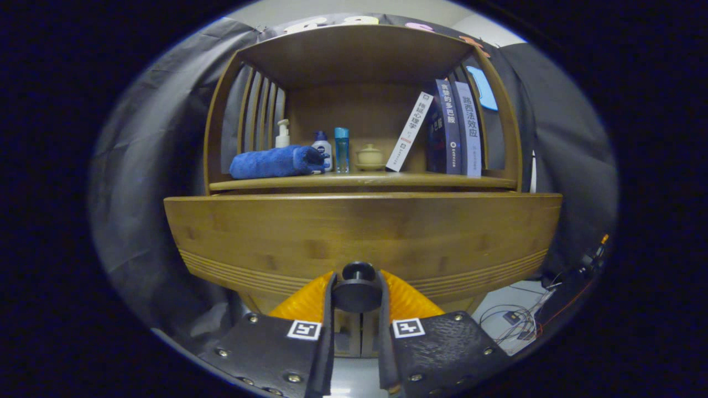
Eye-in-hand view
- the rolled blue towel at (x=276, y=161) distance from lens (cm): 28
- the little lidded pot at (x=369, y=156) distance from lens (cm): 45
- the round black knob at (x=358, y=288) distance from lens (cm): 11
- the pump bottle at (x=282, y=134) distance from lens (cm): 45
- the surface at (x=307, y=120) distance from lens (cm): 52
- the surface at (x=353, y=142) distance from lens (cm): 54
